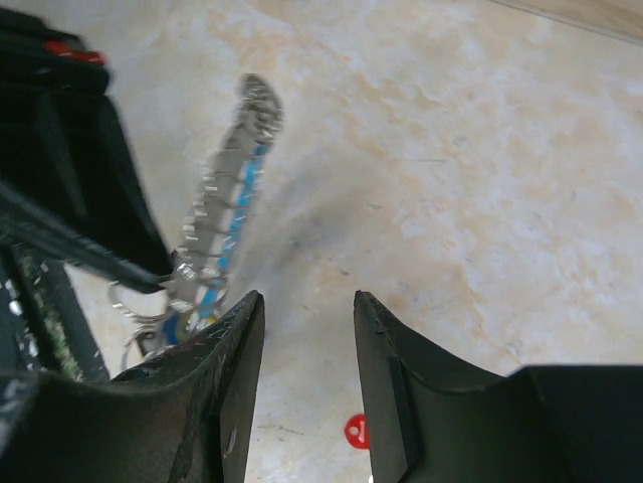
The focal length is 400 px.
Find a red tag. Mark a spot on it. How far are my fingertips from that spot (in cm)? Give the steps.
Where the fingertips would meet: at (311, 298), depth ≈ 14.9 cm
Red tag: at (356, 432), depth ≈ 26.7 cm
Forward = object depth - fingertip depth = 26.7 - 14.9 = 11.8 cm
Right of the fingertips ≈ 2.7 cm
Down from the fingertips ≈ 10.8 cm
Straight-line distance = √(forward² + right² + down²) = √(11.8² + 2.7² + 10.8²) = 16.2 cm
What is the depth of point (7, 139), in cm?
13.3
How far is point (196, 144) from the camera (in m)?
0.307
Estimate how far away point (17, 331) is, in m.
0.292
